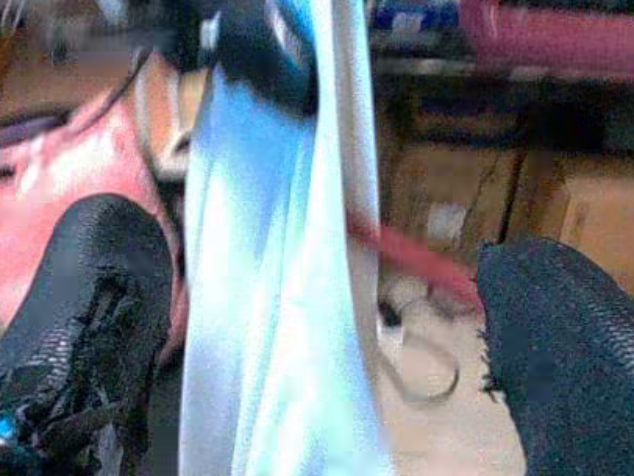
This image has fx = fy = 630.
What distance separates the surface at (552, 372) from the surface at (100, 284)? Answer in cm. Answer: I'd say 5.6 centimeters.
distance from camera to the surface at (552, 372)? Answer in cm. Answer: Around 8.1 centimeters.
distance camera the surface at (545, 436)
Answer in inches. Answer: Depth: 3.2 inches.
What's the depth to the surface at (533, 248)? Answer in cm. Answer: Maybe 9.6 centimeters.
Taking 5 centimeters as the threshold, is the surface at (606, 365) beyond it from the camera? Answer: yes
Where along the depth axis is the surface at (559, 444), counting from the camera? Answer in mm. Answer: The depth is 79 millimeters.
